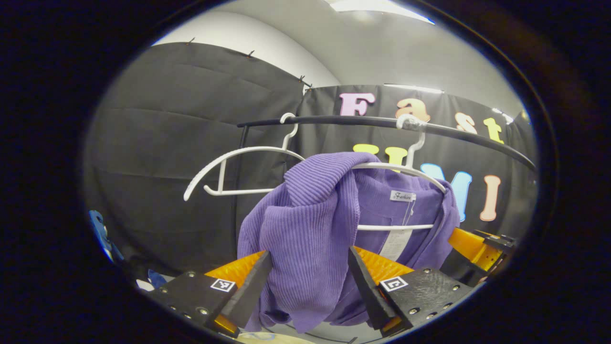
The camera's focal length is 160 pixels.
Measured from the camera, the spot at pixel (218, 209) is 85.1 cm away.
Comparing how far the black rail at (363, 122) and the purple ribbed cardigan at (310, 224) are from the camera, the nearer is the purple ribbed cardigan.
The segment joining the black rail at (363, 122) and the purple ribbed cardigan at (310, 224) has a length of 21.0 cm.
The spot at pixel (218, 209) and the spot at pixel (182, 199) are 25.7 cm apart.
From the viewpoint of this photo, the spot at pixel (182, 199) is 67.8 cm away.
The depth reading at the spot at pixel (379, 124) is 21.9 cm.
